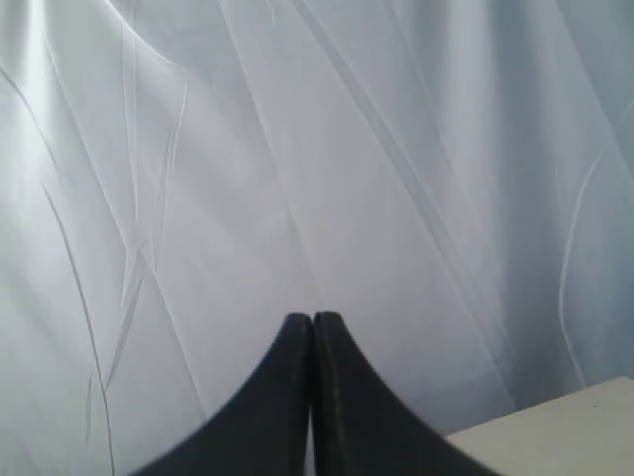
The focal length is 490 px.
Q: Along the viewing direction, how far away is pixel (78, 63)? Use inches. Number only.
A: 32.8
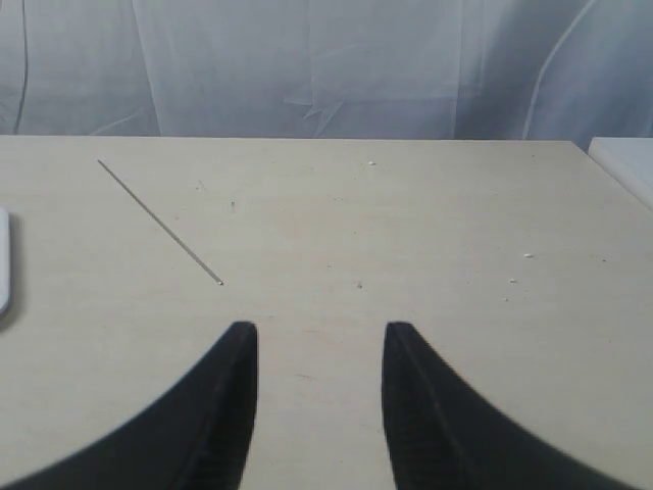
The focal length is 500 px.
Q: Along the viewing direction, how far away is the skewer at (159, 221)? Use inches. Number only.
A: 19.5
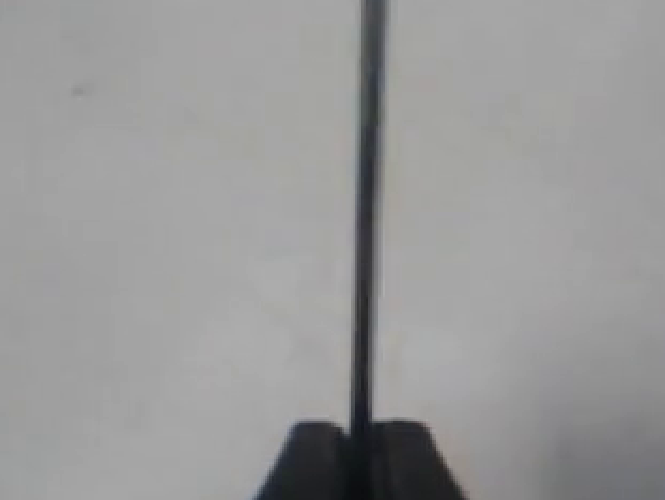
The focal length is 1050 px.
Q: Along the viewing direction, how far away is the metal skewer at (368, 71)? Use inches. Number only.
A: 5.9
